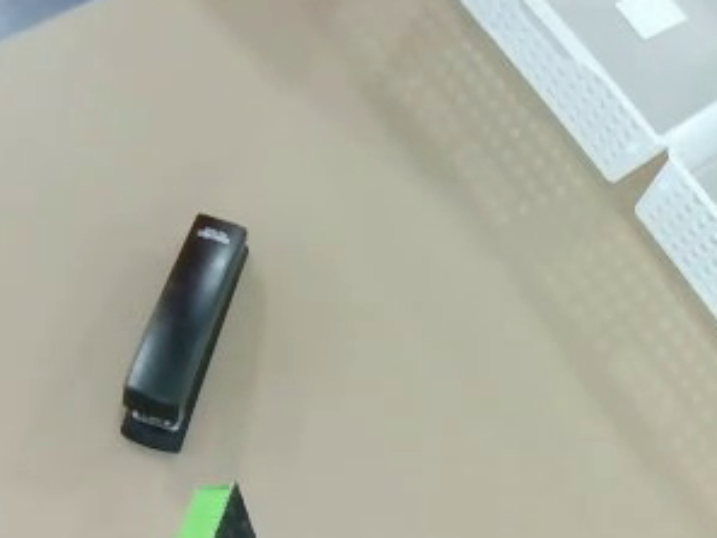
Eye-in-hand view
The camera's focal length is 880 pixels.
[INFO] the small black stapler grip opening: 36 mm
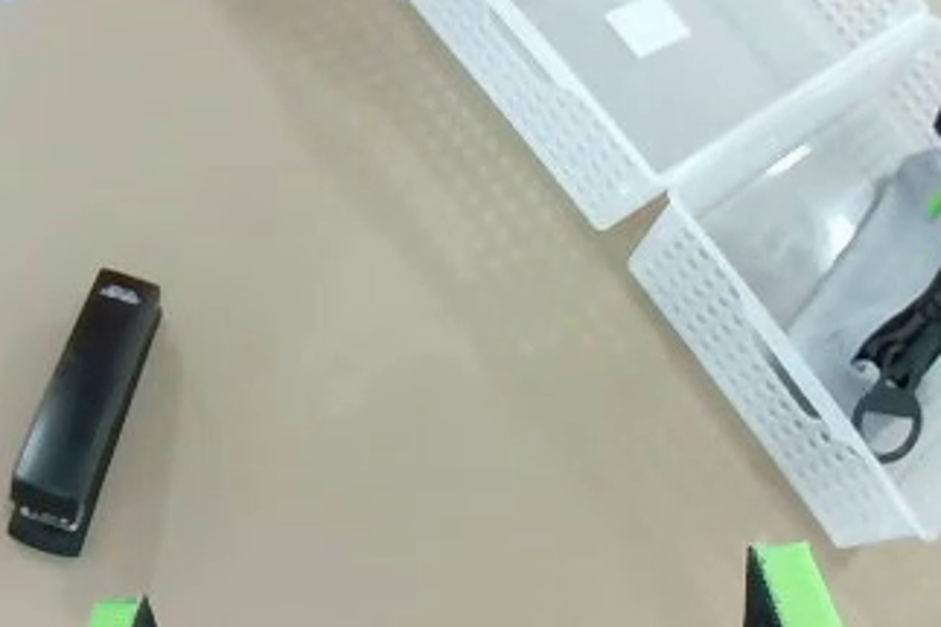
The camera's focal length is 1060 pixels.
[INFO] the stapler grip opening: 32 mm
